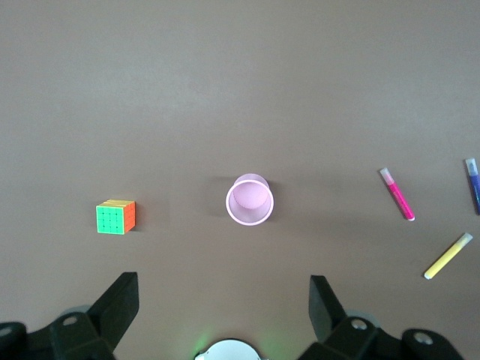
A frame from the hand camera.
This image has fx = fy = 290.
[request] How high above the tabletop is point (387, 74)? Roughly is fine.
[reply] It's 0.00 meters up.
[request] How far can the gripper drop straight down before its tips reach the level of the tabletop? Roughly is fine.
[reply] The drop is 0.48 meters.
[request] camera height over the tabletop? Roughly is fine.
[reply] The camera is at 0.63 meters.
